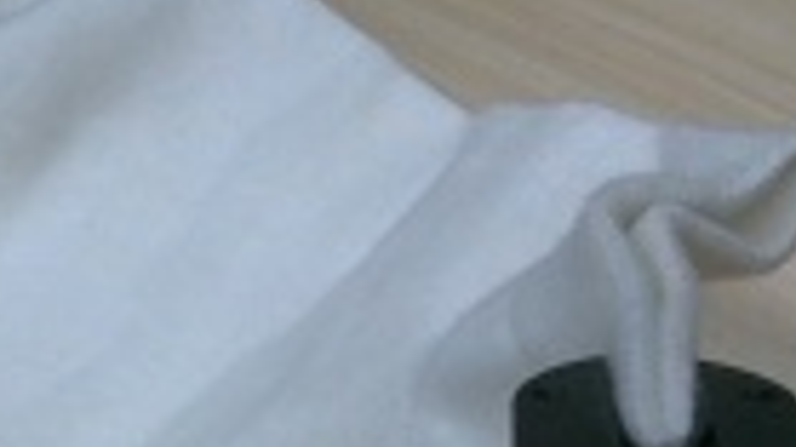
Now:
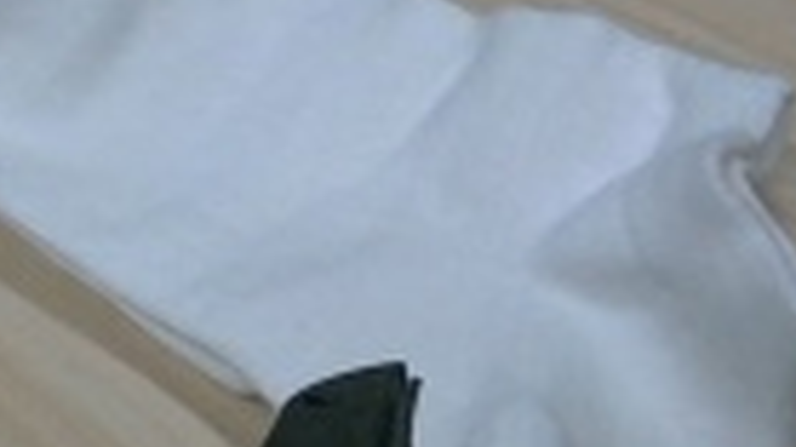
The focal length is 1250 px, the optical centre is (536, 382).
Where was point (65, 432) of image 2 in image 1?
out of view
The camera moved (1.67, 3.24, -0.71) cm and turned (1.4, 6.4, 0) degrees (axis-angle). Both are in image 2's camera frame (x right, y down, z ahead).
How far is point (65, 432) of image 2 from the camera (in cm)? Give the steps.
In image 1: out of view, so can't triangulate
Depth by eye ≈ 18.3 cm
